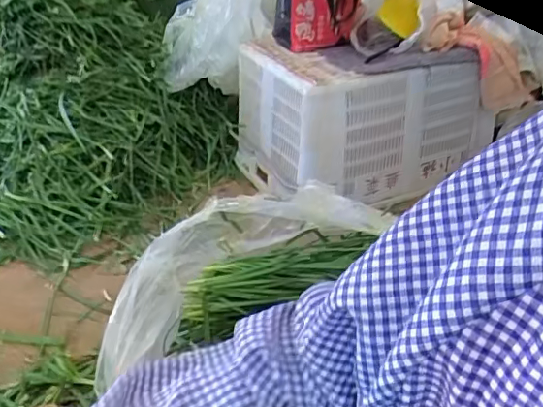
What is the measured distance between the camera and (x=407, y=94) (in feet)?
4.326

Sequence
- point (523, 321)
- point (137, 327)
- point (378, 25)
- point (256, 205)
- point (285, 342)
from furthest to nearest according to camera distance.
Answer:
point (378, 25), point (256, 205), point (137, 327), point (285, 342), point (523, 321)

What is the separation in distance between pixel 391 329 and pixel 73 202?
4.347 feet

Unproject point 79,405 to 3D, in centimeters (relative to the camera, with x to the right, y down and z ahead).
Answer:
(-33.8, 35.6, 101.1)

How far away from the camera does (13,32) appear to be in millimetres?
1702

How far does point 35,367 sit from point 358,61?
0.924 meters

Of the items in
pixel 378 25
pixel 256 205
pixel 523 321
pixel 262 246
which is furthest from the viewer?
pixel 378 25

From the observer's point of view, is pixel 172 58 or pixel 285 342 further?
pixel 172 58

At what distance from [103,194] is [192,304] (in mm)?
680

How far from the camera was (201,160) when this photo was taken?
1.724m

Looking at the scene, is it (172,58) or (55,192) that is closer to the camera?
(55,192)

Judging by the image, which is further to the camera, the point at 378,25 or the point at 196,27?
the point at 196,27

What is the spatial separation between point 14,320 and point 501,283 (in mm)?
1170

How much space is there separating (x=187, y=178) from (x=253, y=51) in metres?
0.422

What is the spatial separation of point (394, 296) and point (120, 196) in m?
1.330

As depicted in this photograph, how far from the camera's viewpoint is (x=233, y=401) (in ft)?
1.176

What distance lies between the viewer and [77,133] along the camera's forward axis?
5.091 feet

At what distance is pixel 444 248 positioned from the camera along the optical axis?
0.274m

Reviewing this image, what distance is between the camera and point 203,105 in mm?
1757

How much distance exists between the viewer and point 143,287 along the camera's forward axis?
86.0cm

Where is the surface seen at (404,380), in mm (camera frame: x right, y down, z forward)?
(59, 79, 256)

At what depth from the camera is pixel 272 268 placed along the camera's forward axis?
0.901 m

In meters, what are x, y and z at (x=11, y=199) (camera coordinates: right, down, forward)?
(-0.658, -0.011, 1.453)
